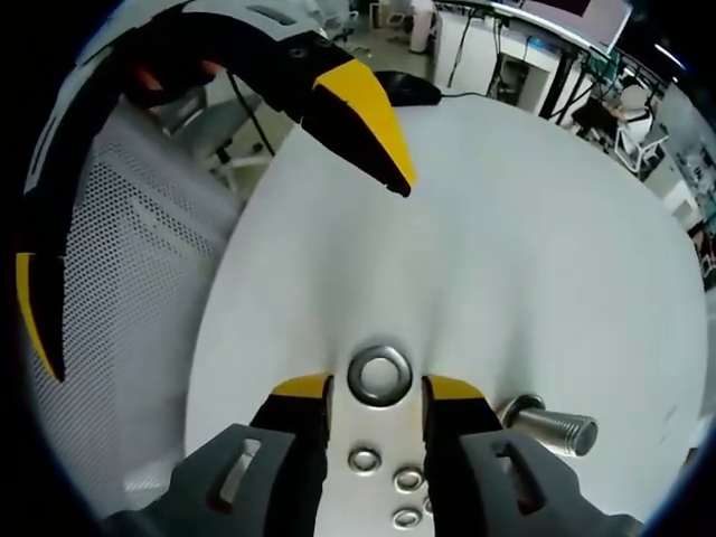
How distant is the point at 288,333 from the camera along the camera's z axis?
0.135 m

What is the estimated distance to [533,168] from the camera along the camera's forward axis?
184mm

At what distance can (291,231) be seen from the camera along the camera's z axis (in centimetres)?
16.3

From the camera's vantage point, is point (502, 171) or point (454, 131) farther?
point (454, 131)

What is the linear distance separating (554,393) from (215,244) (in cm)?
27.7

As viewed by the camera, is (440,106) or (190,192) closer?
(190,192)

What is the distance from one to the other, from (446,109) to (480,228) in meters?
0.177

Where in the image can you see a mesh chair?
(133, 281)

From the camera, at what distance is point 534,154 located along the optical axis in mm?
193

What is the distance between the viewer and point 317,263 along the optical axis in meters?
0.152

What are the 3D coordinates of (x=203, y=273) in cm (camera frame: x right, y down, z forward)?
(-12.9, 0.0, 15.4)

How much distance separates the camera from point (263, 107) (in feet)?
4.864

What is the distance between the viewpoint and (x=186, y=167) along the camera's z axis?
12.4cm

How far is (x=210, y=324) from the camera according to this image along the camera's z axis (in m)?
0.138

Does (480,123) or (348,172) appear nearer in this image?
(348,172)

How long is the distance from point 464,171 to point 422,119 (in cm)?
8.9

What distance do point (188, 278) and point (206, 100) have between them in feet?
4.831

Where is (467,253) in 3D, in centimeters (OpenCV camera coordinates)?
(6.7, -1.3, 15.0)
